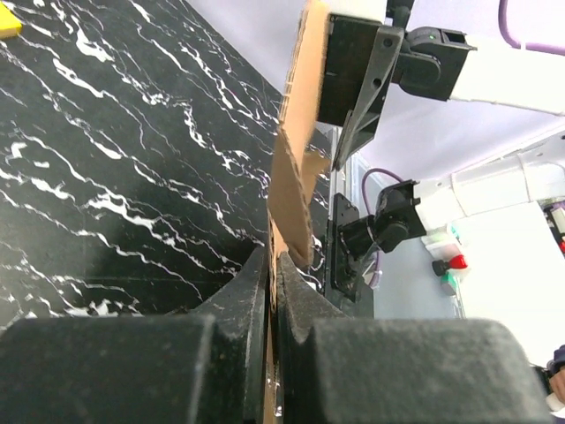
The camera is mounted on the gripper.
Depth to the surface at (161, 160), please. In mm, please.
Roughly 391 millimetres from the viewpoint.

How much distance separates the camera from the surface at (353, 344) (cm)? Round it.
Maybe 3 centimetres.

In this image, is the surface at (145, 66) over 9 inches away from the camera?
yes

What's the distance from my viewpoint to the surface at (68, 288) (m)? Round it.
That's 0.27 metres.

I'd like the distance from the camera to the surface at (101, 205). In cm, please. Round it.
Maybe 32 centimetres.

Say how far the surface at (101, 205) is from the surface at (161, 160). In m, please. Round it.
Roughly 0.10 metres.

